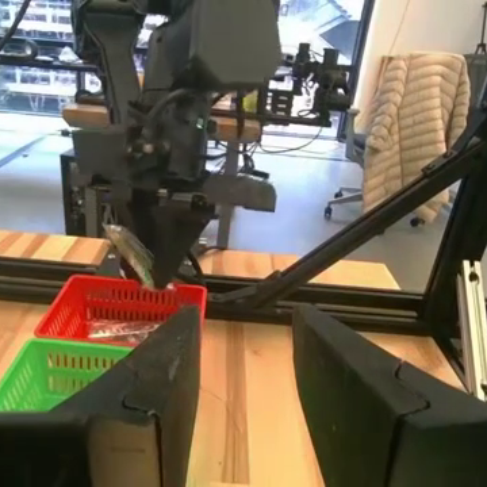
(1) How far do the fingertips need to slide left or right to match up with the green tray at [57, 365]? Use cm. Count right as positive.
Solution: -15.0
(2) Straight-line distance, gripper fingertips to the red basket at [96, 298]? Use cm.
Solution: 41.4
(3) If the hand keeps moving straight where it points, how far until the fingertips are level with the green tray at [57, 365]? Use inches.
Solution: 9.3
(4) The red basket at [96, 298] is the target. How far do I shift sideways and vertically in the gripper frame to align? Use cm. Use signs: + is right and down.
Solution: [-14.3, 16.8]
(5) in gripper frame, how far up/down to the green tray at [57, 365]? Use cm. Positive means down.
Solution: 17.8
